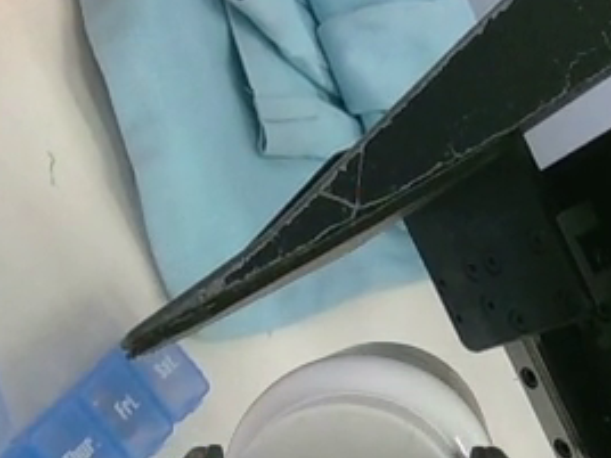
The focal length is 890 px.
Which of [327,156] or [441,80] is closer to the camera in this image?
[441,80]

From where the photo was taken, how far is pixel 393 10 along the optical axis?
1.836ft

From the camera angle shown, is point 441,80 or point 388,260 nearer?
point 441,80

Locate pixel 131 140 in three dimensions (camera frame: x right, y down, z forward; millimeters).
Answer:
(-78, -39, 416)

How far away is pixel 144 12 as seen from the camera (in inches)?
17.12

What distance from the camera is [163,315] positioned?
183 mm

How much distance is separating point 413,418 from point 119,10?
0.344m

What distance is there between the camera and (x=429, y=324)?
0.552 m

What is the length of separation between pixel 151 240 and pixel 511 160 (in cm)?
25.2

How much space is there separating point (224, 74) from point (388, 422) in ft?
1.230

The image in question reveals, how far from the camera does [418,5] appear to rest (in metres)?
0.578

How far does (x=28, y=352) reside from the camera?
34.7 centimetres

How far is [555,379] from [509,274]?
32 millimetres

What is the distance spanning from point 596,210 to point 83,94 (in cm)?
30.2

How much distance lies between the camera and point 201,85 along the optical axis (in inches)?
17.89

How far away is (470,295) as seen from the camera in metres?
0.212

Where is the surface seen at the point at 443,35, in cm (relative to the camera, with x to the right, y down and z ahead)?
(9.3, -12.8, 61.3)

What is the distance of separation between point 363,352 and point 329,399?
2.9cm

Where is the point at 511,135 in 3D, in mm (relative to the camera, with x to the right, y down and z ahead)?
(36, -16, 158)

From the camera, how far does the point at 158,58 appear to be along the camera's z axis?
1.416 feet
